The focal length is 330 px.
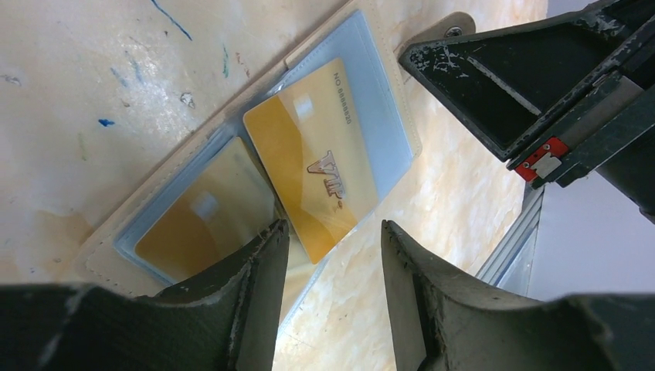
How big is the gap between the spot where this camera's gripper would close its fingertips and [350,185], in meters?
0.03

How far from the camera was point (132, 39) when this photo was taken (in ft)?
0.33

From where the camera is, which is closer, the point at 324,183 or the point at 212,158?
the point at 212,158

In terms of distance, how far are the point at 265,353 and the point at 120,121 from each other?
0.277 feet

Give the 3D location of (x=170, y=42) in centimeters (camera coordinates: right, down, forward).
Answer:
(-5.3, -4.6, 10.7)

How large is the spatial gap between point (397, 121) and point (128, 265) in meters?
0.15

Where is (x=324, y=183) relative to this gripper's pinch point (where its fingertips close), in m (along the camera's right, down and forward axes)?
(-0.004, -0.020, 0.007)

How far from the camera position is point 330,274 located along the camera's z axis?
0.20 metres

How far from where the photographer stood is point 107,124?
0.330ft

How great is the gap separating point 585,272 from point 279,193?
604 mm

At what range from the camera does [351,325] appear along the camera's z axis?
22.8cm

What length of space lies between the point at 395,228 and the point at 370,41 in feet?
0.29

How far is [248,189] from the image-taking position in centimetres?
13.4

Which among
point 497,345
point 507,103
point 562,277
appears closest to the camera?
point 497,345

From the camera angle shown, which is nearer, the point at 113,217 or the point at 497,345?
the point at 497,345

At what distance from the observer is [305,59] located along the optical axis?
137 millimetres

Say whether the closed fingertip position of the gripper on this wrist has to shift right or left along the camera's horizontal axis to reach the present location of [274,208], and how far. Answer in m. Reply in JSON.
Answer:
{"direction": "left", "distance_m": 0.026}

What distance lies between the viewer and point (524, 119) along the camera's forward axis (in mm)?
151

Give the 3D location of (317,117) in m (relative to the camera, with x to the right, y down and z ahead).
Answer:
(-0.007, -0.030, 0.145)

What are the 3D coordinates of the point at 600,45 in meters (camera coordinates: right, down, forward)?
(0.108, -0.057, 0.134)

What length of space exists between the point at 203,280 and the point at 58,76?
2.70 inches

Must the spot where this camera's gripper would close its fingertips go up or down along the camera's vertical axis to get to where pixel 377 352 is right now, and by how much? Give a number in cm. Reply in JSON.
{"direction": "down", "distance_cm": 11.4}

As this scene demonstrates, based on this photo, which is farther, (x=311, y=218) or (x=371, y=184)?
(x=371, y=184)

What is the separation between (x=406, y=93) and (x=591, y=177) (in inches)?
16.23

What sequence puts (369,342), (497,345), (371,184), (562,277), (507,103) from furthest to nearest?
(562,277), (369,342), (371,184), (507,103), (497,345)

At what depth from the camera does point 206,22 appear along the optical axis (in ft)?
0.37

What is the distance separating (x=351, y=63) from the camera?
0.505 ft
